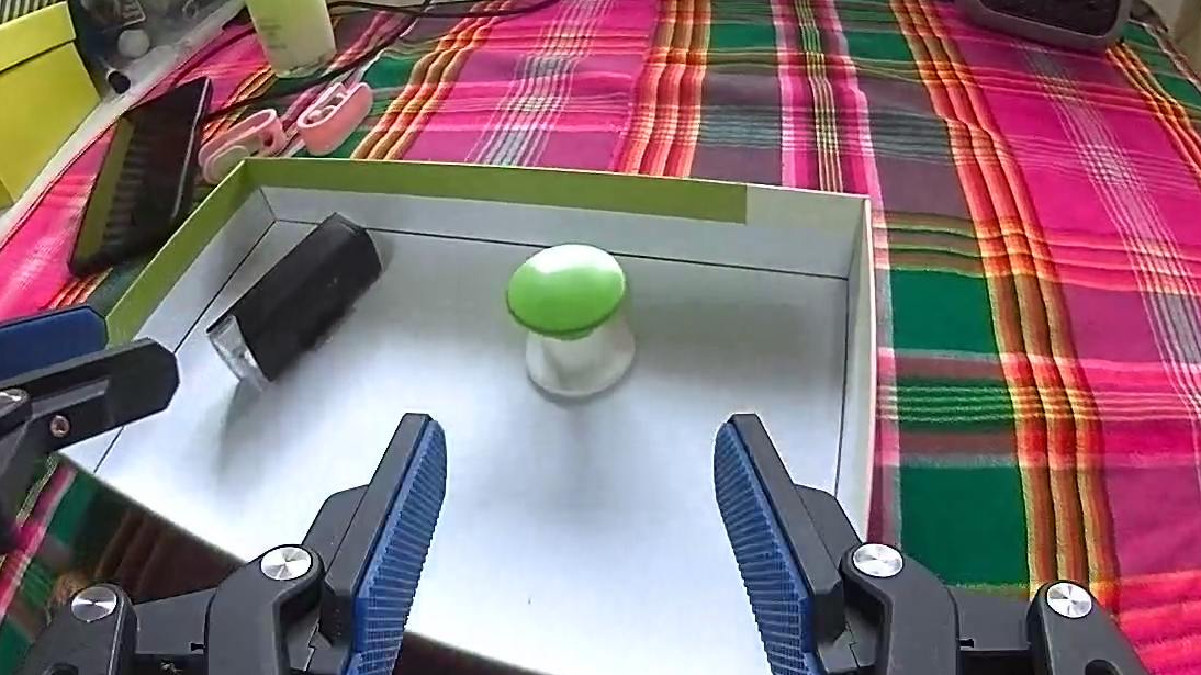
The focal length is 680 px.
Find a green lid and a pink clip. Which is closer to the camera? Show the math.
Green lid: pixel (563, 291), depth ≈ 18.5 cm
Pink clip: pixel (332, 117), depth ≈ 31.2 cm
Depths: 18.5 < 31.2
Answer: green lid
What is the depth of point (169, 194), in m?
0.304
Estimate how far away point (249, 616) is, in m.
0.064
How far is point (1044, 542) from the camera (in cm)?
13.6
